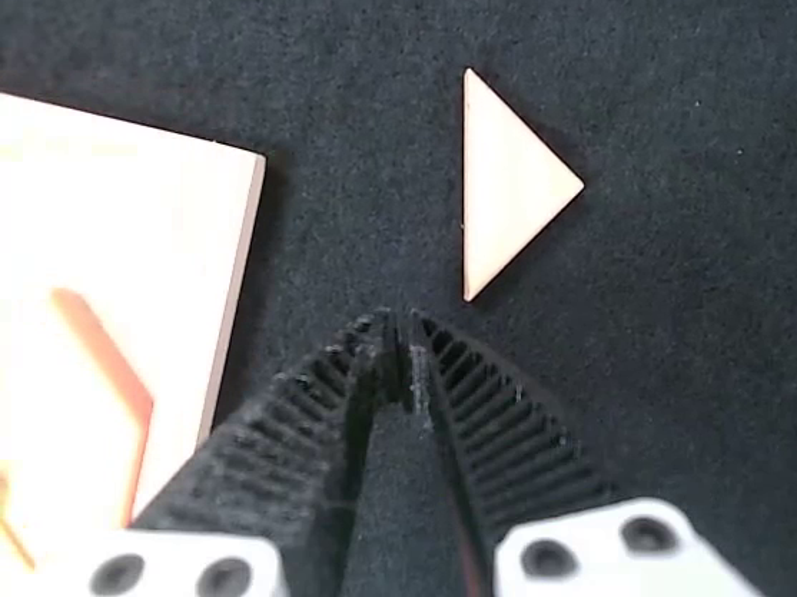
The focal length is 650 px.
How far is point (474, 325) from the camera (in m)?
0.146
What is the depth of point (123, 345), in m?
0.142
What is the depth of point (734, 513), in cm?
15.0
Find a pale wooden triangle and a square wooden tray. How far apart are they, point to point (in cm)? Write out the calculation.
Pale wooden triangle: pixel (508, 183), depth: about 14.1 cm
Square wooden tray: pixel (236, 195), depth: about 14.3 cm
Difference across the image: about 6.0 cm
Depth difference = 14.3 - 14.1 = 0.2 cm
Total distance = sqrt(difference across the image^2 + depth difference^2) = sqrt(6.0^2 + 0.2^2) = 6.0 cm
